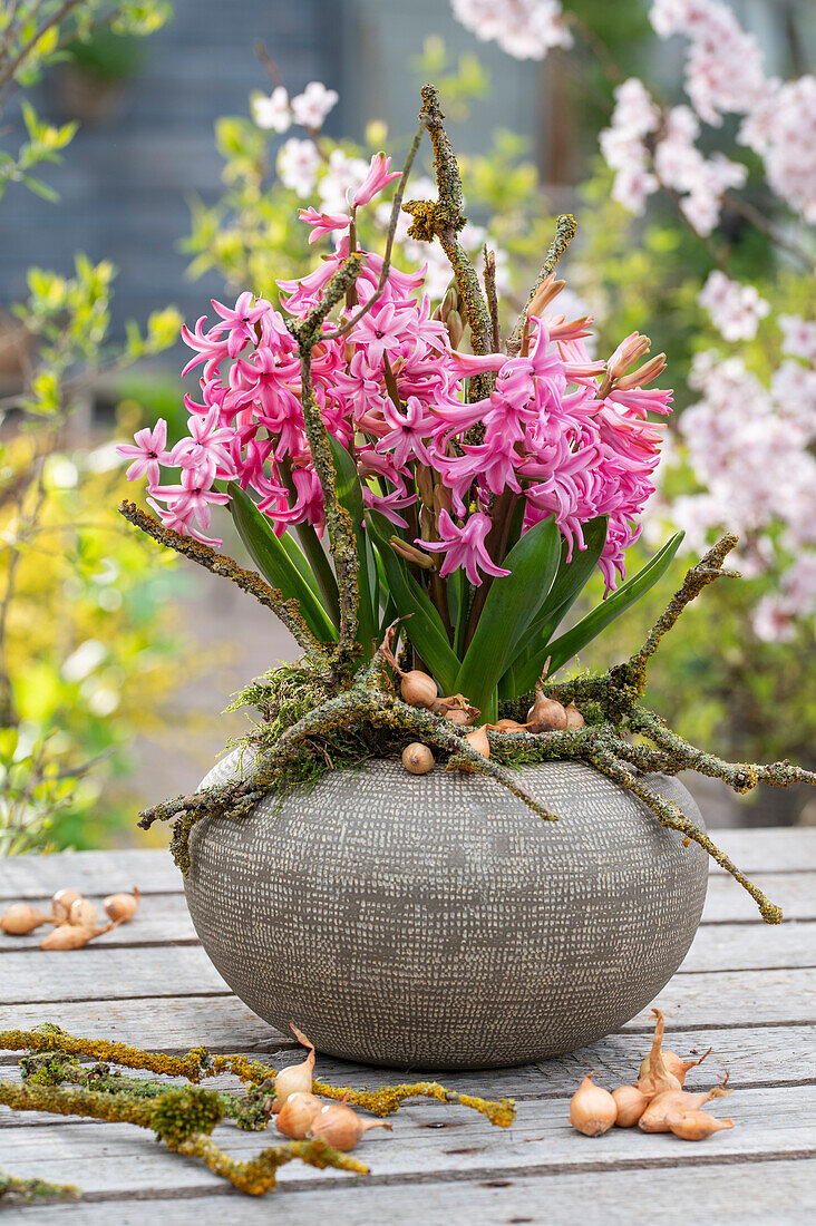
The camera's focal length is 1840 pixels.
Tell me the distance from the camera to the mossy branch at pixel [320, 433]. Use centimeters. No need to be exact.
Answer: Approx. 84 cm
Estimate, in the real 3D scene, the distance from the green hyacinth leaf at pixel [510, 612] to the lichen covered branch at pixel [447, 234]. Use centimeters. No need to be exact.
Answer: Approx. 18 cm
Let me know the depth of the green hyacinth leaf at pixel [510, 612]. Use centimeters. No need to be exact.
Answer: Approx. 86 cm
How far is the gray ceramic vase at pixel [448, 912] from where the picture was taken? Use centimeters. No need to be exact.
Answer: Approx. 82 cm
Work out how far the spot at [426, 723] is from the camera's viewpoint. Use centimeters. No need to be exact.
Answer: Approx. 86 cm
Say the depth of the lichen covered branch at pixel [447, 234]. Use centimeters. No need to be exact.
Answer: Approx. 88 cm
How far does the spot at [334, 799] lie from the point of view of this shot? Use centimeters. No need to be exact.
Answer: Approx. 86 cm
